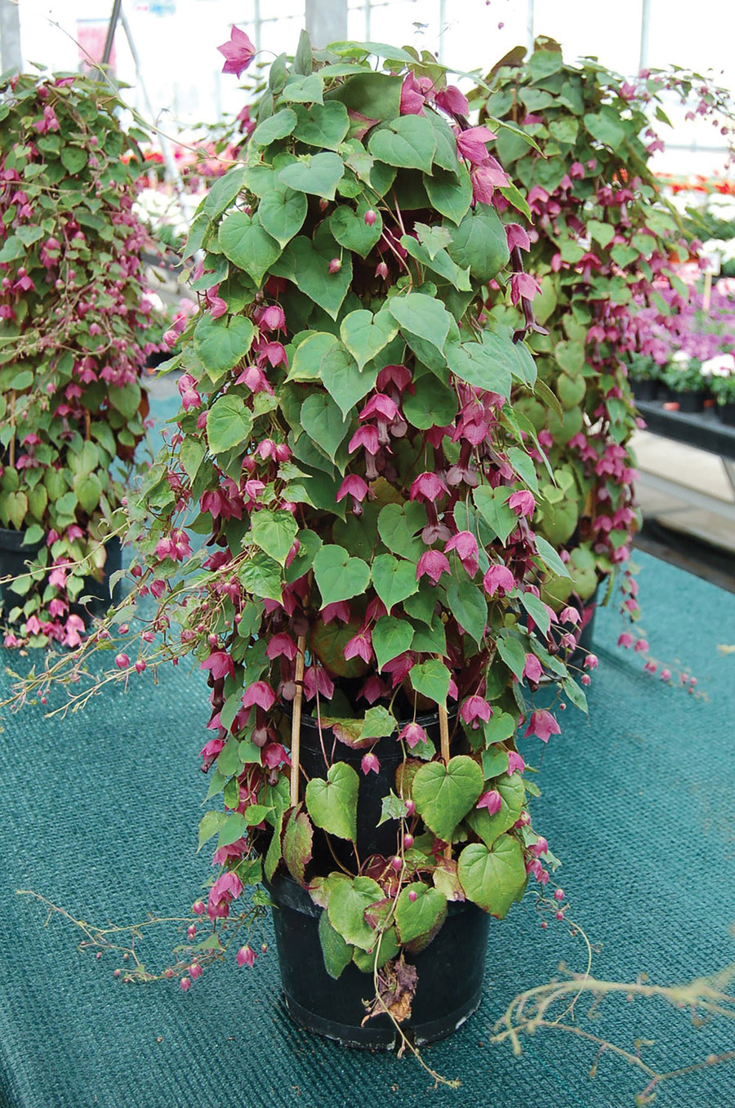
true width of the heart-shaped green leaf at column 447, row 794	0.2 ft
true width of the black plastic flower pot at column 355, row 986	0.6 ft
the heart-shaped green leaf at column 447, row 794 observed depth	4.4 ft
